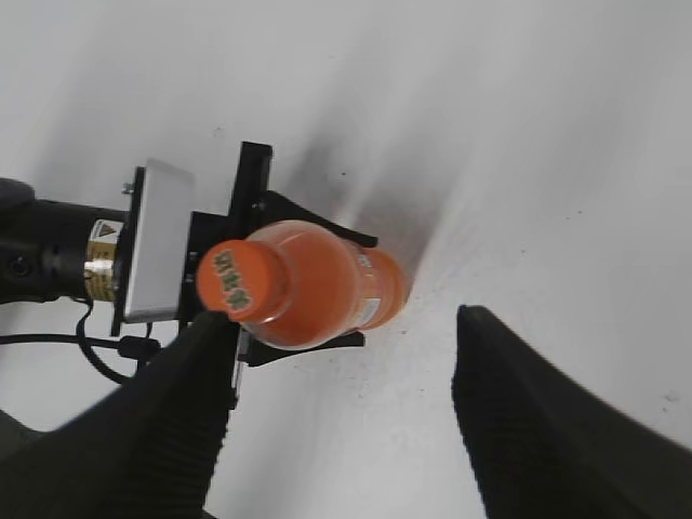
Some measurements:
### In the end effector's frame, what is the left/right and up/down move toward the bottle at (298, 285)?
left 0.016 metres; down 0.028 metres

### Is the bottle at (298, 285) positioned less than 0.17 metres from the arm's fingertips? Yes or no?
yes

